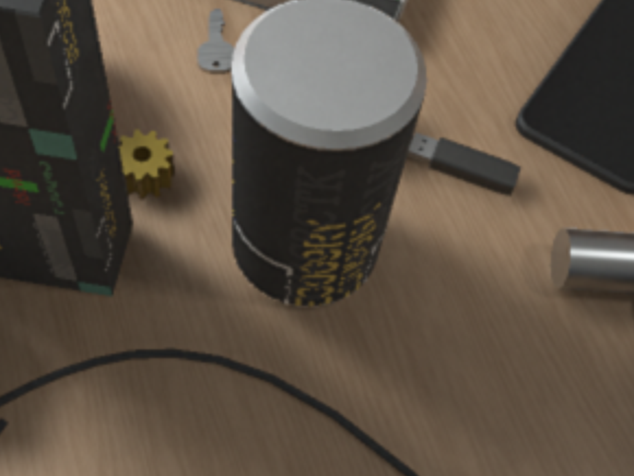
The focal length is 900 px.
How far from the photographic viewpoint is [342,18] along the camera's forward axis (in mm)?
312

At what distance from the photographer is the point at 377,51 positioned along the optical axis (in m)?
0.306

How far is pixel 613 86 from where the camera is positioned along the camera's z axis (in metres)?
0.460

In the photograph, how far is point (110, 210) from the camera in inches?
14.03

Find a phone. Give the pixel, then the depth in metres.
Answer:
(632, 75), 0.464 metres

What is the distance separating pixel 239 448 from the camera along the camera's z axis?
35.6cm

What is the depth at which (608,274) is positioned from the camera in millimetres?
388

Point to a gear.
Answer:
(147, 164)

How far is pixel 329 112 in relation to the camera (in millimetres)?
291
